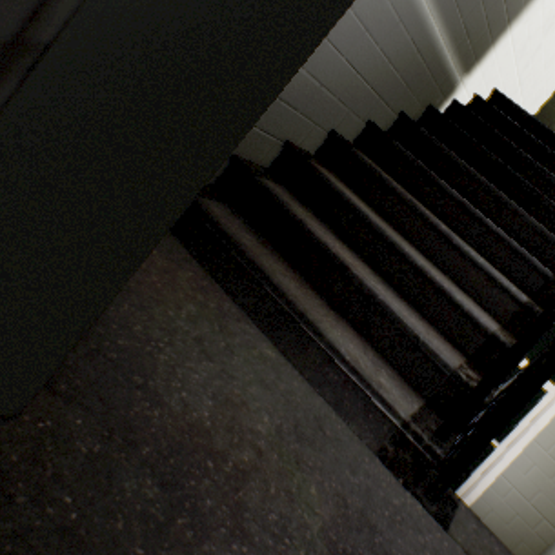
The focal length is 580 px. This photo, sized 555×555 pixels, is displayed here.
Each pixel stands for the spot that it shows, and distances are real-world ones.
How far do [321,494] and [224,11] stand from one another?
4.19 ft

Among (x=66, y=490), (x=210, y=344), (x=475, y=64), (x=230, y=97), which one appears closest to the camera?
(x=230, y=97)

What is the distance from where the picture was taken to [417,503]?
195 cm

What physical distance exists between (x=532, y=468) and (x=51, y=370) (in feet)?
19.3

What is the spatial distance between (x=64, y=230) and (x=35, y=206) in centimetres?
7

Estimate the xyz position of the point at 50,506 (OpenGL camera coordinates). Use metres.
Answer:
(-0.36, -0.37, -1.10)

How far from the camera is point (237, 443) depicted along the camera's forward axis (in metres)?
1.58

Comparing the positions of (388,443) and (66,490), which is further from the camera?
(388,443)

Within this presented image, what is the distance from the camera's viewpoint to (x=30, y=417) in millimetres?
1223

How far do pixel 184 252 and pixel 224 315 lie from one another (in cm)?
37

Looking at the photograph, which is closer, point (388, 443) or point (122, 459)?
point (122, 459)

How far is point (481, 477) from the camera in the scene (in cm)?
618

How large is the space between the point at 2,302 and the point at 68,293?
0.32ft

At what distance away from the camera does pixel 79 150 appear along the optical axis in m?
0.85

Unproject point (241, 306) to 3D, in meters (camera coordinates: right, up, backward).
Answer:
(-0.12, -0.10, -2.28)

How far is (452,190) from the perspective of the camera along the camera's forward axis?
120 inches

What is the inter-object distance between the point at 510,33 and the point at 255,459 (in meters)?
3.56

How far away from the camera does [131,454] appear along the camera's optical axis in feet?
4.31

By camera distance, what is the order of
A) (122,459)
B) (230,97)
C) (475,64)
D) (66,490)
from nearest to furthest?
(230,97) → (66,490) → (122,459) → (475,64)

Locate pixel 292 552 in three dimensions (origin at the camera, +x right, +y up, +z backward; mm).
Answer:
(48, -599, -1384)

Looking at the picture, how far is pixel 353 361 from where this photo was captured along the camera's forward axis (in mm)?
2066

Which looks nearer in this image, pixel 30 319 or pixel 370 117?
pixel 30 319

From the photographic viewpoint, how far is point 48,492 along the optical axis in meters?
1.12
